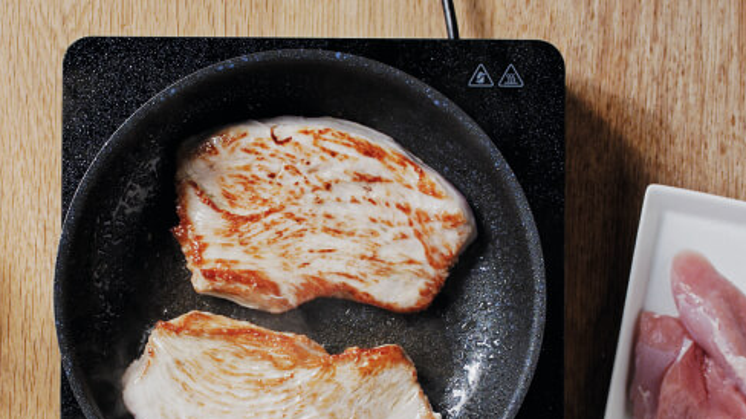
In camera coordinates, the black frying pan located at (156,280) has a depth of 769 mm.
